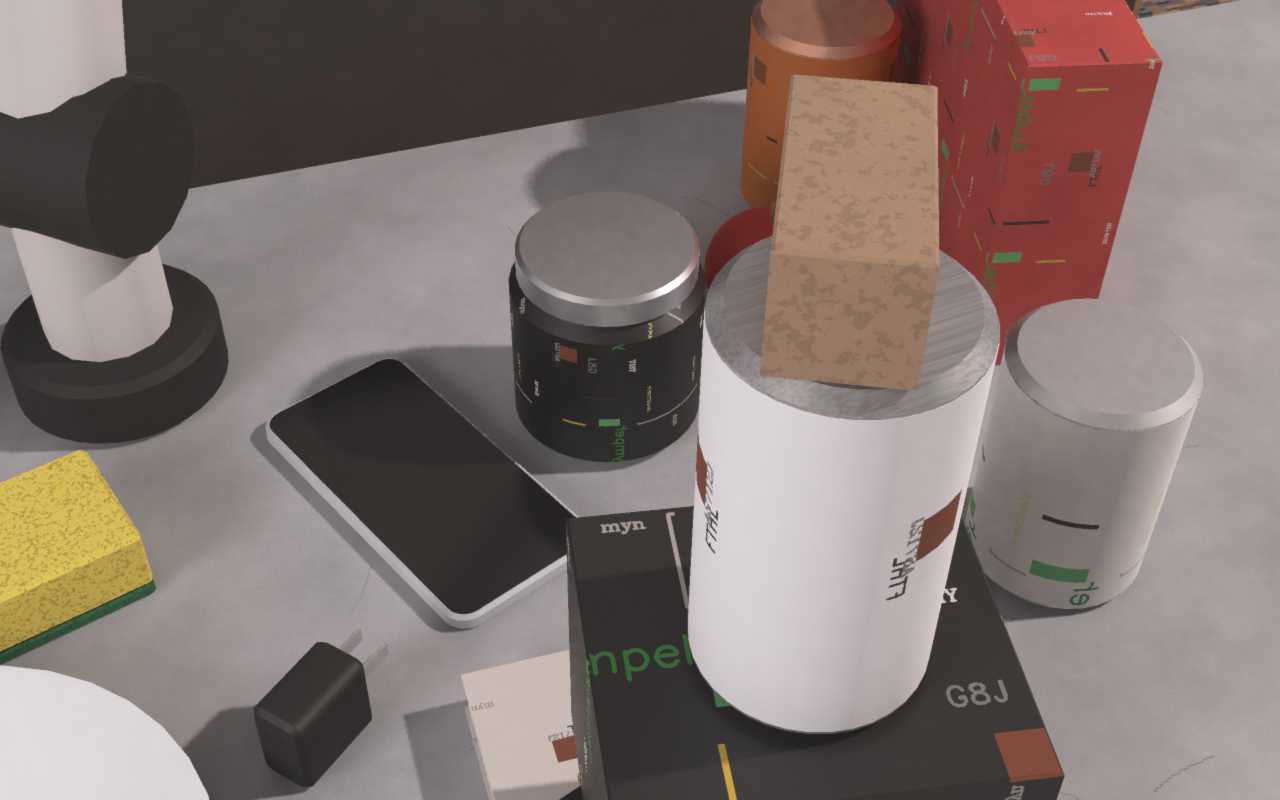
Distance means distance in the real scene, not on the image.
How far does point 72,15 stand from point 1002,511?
410mm

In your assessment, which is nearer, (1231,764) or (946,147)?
(1231,764)

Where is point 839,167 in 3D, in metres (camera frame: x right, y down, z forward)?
(0.042, -0.049, 0.331)

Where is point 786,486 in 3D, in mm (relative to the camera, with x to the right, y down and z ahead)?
(32, 19, 351)

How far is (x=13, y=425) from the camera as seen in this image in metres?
0.720

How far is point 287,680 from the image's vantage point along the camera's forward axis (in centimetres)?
57.2

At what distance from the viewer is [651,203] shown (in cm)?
69.0

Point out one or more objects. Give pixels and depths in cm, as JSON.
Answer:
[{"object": "box", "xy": [854, 234], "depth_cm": 31.4}]

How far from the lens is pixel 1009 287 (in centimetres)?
72.5

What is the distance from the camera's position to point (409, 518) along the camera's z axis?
0.671m

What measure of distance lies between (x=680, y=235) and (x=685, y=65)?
64.6 cm

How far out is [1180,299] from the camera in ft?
2.614

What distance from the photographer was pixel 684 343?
0.673m

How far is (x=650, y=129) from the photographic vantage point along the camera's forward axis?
0.902 m

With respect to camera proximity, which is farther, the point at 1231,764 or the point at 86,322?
the point at 86,322

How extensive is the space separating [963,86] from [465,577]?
32.5 cm

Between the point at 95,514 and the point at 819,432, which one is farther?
the point at 95,514

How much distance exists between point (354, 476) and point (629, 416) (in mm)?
123
